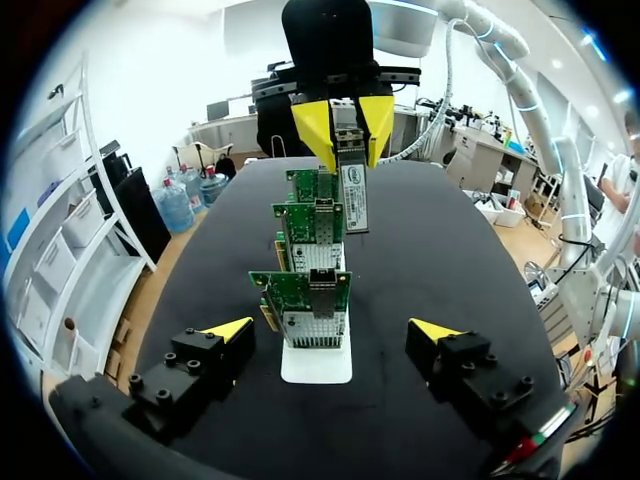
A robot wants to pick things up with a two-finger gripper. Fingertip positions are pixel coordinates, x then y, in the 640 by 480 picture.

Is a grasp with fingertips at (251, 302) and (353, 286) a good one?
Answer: Yes

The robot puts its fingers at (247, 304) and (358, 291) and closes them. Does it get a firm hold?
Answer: Yes

